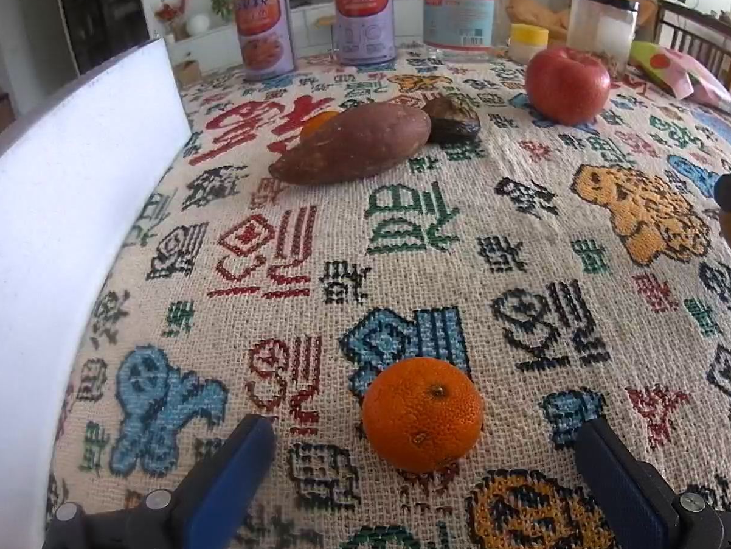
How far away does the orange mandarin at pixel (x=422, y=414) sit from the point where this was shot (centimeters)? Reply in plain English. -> The distance between the lens and the orange mandarin at pixel (x=422, y=414) is 9.3 cm.
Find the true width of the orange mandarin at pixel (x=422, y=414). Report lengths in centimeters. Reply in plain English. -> For the orange mandarin at pixel (x=422, y=414), the width is 3.2 cm.
